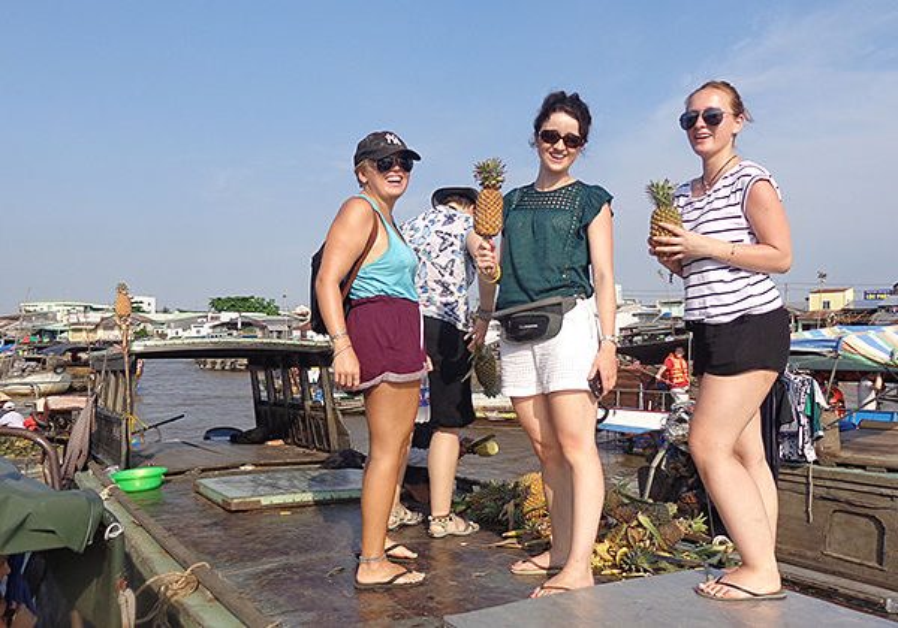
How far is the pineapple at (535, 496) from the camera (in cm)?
488.7
